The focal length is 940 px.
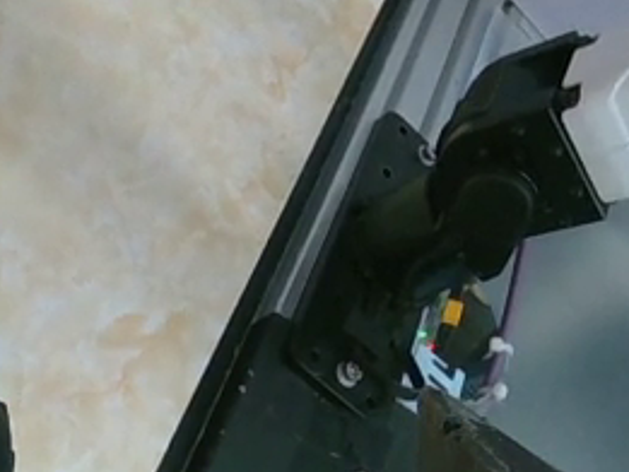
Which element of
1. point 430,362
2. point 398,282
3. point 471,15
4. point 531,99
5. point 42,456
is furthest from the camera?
point 471,15

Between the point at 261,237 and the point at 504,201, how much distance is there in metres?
0.129

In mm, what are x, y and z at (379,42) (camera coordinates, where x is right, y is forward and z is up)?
(41, 639, 127)

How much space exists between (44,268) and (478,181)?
0.631ft

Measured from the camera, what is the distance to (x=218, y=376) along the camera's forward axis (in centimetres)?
44.1

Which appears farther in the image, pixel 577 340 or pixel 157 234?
pixel 577 340

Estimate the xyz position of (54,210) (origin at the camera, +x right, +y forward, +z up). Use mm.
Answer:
(-115, 406, 11)

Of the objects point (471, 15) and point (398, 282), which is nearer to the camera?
point (398, 282)

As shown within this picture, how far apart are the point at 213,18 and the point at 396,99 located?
5.56 inches

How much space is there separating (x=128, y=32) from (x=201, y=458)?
0.217 meters

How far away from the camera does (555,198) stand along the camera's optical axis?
0.426 m

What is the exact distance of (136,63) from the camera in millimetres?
473

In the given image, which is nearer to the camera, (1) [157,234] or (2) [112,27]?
(1) [157,234]

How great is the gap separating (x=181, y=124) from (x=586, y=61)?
19.2 centimetres

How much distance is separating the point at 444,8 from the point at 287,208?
25.7 cm

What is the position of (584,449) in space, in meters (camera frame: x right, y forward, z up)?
(0.168, 0.604, -0.134)

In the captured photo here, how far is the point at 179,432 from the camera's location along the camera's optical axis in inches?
16.28

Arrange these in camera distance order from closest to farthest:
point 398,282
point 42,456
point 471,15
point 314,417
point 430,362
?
point 42,456 < point 314,417 < point 398,282 < point 430,362 < point 471,15

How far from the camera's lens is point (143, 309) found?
41.9 centimetres

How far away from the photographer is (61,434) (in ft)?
1.207

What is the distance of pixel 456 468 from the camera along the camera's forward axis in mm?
125

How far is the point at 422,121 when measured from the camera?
622 mm

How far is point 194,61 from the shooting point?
0.502 m
